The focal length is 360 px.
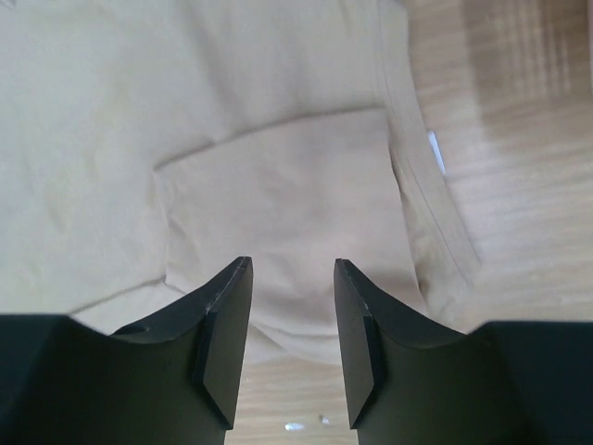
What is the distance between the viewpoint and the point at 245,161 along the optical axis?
0.27 meters

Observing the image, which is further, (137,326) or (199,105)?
(199,105)

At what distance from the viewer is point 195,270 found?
302 mm

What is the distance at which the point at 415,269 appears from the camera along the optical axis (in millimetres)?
265

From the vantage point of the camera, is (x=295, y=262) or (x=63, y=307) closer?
(x=295, y=262)

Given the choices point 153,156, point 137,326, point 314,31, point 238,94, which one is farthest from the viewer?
point 153,156

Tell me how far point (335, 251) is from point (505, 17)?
0.18 m

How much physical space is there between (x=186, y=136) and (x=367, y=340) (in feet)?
0.77

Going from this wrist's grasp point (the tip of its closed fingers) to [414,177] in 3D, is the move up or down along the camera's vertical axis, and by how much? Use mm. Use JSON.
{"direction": "up", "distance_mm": 48}

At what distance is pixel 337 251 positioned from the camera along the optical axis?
273 mm

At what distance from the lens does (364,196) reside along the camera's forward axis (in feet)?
0.84

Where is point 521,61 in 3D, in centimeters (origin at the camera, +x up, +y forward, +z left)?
(9.6, 21.6, -13.4)

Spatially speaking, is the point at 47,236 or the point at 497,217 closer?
the point at 497,217

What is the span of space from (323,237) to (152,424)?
0.22 meters

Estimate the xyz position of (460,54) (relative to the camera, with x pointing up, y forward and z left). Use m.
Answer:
(0.103, 0.221, -0.100)

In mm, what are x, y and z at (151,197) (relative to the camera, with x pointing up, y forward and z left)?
(20, 292, 118)

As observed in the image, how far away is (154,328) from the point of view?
0.07 meters

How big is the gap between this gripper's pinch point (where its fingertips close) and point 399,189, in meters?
0.13

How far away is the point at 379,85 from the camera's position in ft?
0.77

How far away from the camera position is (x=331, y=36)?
9.18 inches

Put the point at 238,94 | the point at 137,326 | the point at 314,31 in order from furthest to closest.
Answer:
the point at 238,94
the point at 314,31
the point at 137,326

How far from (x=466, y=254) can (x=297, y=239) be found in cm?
12.1

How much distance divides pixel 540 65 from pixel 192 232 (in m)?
0.26

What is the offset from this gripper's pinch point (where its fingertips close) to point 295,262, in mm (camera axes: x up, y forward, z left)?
(-14, 133, -1)

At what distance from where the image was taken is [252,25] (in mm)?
241

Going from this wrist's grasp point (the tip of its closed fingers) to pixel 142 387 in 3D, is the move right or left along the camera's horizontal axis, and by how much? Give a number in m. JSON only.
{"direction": "left", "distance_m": 0.020}

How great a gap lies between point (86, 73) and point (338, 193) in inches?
8.34
